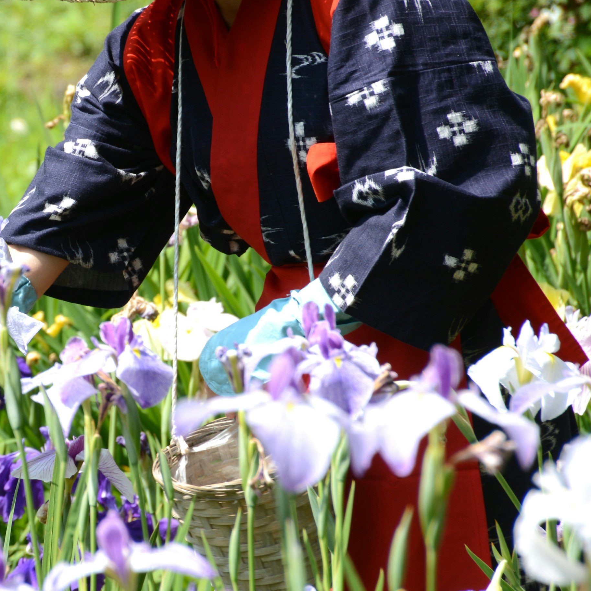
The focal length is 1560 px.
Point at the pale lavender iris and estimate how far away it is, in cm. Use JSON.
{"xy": [426, 413], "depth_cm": 128.7}
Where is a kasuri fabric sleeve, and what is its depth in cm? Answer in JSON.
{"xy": [421, 152], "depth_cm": 181.1}
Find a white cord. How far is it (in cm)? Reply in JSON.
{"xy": [178, 208], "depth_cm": 204.6}
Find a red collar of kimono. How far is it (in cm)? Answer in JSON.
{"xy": [218, 75], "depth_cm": 204.8}
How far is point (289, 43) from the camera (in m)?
1.94
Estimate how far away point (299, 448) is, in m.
1.29
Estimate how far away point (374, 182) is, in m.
1.80
